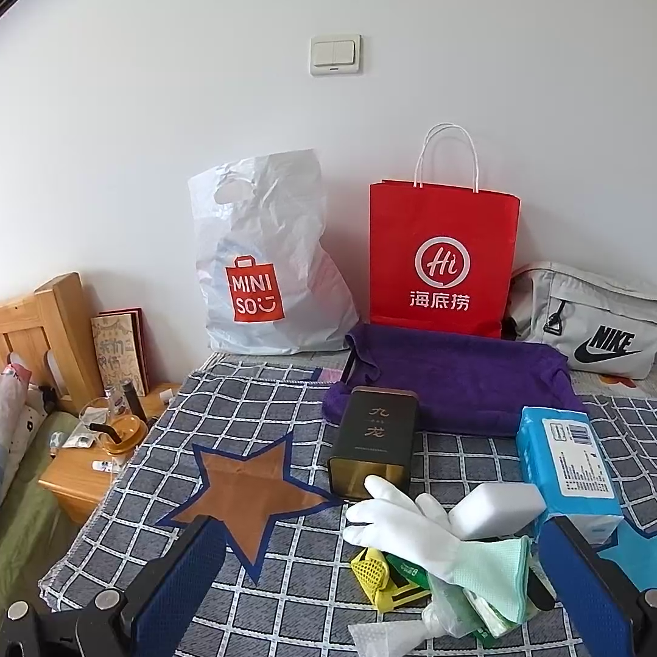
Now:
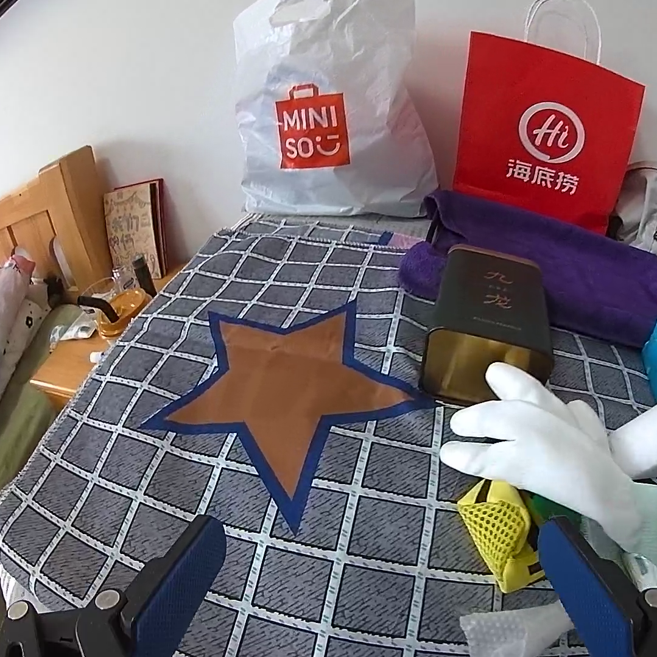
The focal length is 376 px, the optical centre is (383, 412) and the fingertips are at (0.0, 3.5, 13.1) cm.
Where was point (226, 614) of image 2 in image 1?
[217, 632]
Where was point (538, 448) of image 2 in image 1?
[387, 527]
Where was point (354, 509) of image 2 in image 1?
[290, 569]
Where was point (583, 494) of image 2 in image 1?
[413, 553]
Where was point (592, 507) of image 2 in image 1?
[419, 561]
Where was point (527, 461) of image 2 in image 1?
[381, 535]
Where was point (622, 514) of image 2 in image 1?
[438, 564]
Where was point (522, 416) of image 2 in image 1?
[379, 509]
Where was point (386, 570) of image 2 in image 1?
[310, 603]
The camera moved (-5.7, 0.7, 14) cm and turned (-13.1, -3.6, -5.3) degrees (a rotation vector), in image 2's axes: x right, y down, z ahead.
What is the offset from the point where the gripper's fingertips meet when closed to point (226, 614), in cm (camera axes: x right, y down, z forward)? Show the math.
In image 1: (217, 632)
Lens distortion: too large to triangulate
Depth ≈ 16.0 cm
Right of the camera ≈ -8.0 cm
Down from the camera ≈ 10.3 cm
From the fingertips = (right, down, depth) − fingertips = (-8.0, 10.3, 16.0) − (0.0, 3.5, 13.1) = (-8.0, 6.8, 2.9) cm
If I closed now, would that point be between the fingertips? no
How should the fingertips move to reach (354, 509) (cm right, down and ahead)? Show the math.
In image 1: (290, 569)
Lens distortion: too large to triangulate
Depth ≈ 20.0 cm
Right of the camera ≈ -1.6 cm
Down from the camera ≈ 5.3 cm
From the fingertips = (right, down, depth) − fingertips = (-1.6, 5.3, 20.0) − (0.0, 3.5, 13.1) = (-1.6, 1.8, 6.9) cm
If I closed now, would that point be between the fingertips? no
